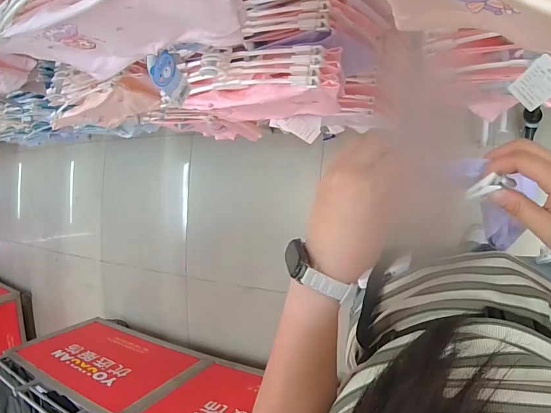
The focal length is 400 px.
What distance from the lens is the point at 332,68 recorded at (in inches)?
20.88

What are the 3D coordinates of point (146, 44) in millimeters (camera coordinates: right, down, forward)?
(-154, -175, 406)

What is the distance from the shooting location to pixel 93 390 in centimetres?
119.8

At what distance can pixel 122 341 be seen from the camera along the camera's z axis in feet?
5.31

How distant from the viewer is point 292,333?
1.078 ft

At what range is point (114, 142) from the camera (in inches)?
79.27

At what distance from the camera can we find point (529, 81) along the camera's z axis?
29.8 cm

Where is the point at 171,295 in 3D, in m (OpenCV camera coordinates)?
(-0.507, 0.394, 1.833)

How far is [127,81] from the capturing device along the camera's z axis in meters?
0.68

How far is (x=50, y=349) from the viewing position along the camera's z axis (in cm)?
149.6

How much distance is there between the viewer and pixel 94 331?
1705 millimetres

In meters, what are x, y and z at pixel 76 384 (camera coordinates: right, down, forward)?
(-0.774, 0.578, 1.230)
